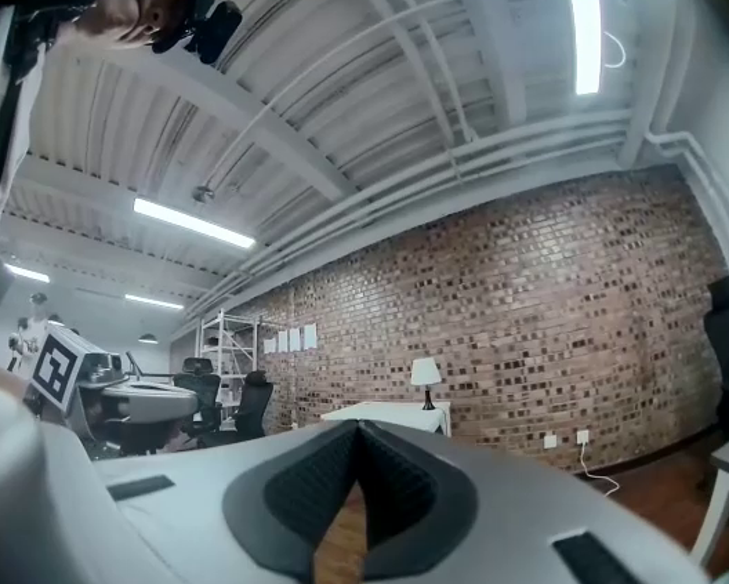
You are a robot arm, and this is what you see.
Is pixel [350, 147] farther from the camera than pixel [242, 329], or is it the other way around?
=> pixel [242, 329]
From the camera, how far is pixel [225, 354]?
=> about 9.1 feet
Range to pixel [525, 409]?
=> about 3.6 feet
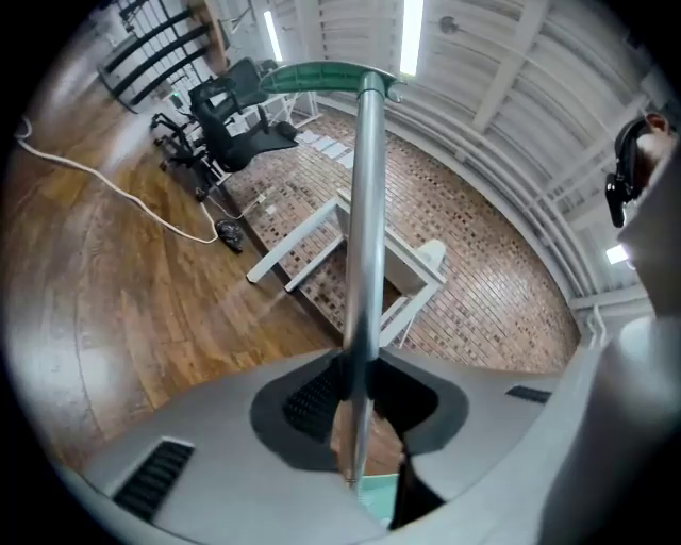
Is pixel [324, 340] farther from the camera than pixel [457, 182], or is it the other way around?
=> pixel [457, 182]
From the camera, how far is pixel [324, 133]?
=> about 6.0 feet
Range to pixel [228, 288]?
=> about 1.8 feet
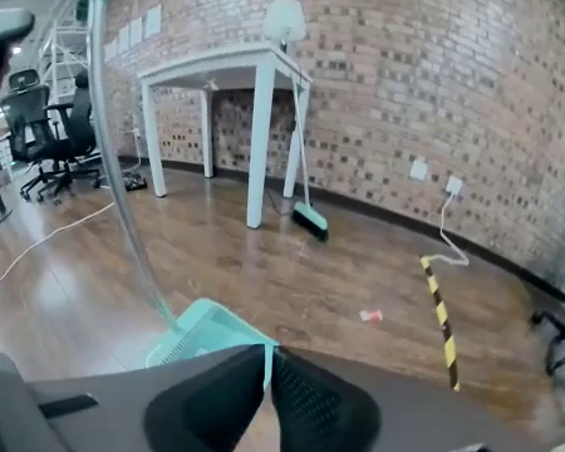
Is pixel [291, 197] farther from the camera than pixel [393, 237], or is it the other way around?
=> pixel [291, 197]
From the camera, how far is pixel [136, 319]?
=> about 1.3 feet
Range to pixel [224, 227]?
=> about 2.8 feet
